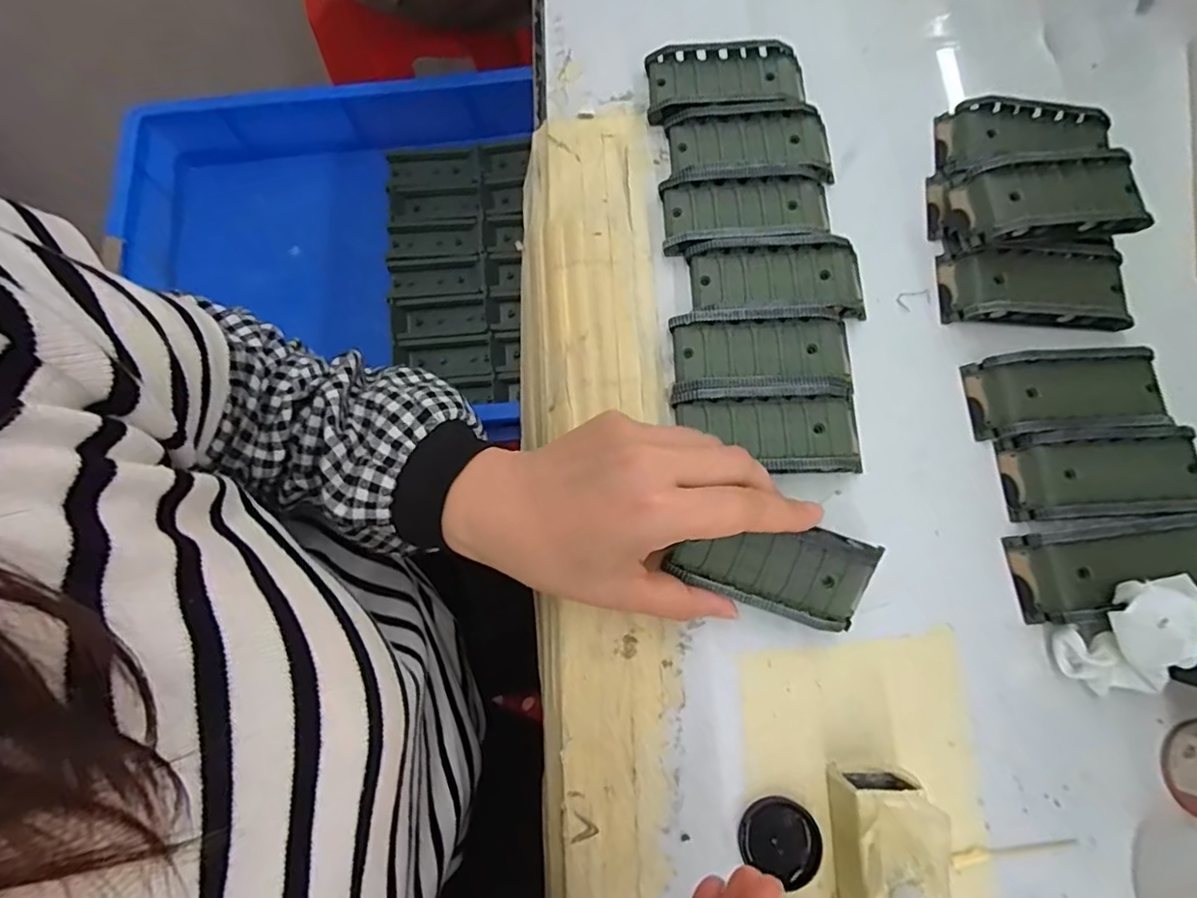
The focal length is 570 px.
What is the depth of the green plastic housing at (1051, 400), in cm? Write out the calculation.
Edge pixels: (966, 401), (1156, 377)
Actual size ≈ 10.1 cm
Size in pixels = √((1156 − 966)² + (401 − 377)²) = 192 px
Distance from the camera = focal length × actual size / size in pixels = 570 × 10.1 / 192 = 30.0 cm
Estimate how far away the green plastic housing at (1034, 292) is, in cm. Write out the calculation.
Edge pixels: (937, 287), (1124, 287)
Actual size ≈ 10.4 cm
Size in pixels = 1124 − 937 = 187 px
Distance from the camera = focal length × actual size / size in pixels = 570 × 10.4 / 187 = 31.7 cm
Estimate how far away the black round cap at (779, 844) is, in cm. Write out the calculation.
Edge pixels: (786, 797), (787, 892)
Actual size ≈ 4.3 cm
Size in pixels = √((787 − 786)² + (892 − 797)²) = 95 px
Distance from the camera = focal length × actual size / size in pixels = 570 × 4.3 / 95 = 25.8 cm
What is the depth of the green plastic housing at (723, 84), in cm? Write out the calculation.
Edge pixels: (648, 87), (798, 62)
Actual size ≈ 9.3 cm
Size in pixels = √((798 − 648)² + (87 − 62)²) = 152 px
Distance from the camera = focal length × actual size / size in pixels = 570 × 9.3 / 152 = 34.9 cm
